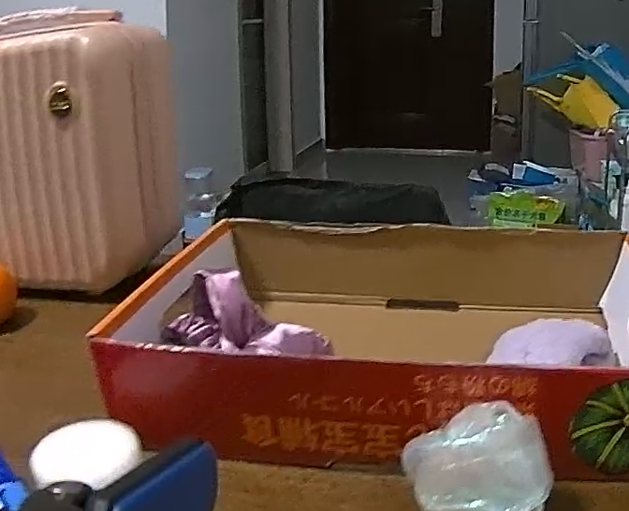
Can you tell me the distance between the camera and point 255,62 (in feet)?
13.194

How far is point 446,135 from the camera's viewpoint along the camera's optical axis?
4819mm

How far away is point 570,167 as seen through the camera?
2861 millimetres

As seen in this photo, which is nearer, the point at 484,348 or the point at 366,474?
the point at 366,474

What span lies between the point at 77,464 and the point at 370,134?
476.2cm

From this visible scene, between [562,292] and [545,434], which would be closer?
[545,434]

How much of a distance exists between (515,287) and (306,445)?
0.826ft

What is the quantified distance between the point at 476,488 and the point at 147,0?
282.2cm

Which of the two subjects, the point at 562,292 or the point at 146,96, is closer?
the point at 562,292

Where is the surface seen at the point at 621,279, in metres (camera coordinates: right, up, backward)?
(0.228, -0.017, -0.486)

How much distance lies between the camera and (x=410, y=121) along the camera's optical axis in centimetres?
485.0

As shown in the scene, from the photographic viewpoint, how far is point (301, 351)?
40.6 centimetres

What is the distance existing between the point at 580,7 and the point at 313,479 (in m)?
2.870

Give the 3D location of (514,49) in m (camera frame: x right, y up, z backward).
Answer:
(1.329, 1.430, -4.500)

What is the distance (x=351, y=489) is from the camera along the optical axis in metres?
0.348

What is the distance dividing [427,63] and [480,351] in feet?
14.688

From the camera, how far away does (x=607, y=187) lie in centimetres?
219.8

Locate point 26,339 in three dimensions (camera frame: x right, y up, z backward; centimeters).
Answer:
(-24.3, -6.6, -54.7)

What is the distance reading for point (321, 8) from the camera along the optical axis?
4.737 m

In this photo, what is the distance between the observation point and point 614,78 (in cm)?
221.0

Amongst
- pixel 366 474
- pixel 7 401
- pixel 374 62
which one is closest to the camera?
pixel 366 474

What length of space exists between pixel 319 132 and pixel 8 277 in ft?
15.021

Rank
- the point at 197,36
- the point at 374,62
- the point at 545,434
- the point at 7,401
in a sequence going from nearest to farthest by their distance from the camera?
1. the point at 545,434
2. the point at 7,401
3. the point at 197,36
4. the point at 374,62
